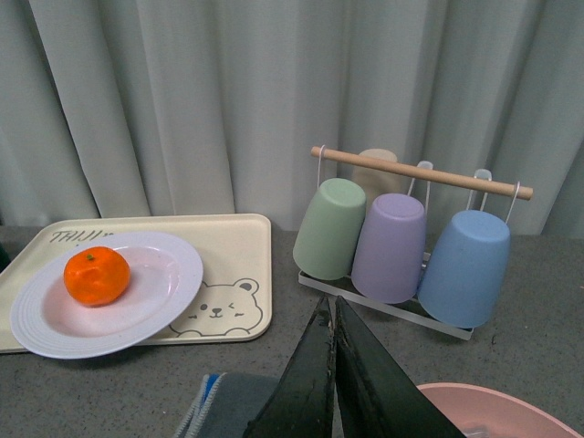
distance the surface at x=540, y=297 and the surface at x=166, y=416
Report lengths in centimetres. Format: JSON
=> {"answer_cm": 48.4}
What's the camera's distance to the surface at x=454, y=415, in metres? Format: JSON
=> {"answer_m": 0.273}
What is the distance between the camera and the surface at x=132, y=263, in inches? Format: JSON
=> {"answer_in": 20.7}
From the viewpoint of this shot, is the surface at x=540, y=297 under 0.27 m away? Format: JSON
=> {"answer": false}
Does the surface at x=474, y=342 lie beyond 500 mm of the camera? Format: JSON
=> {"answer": false}
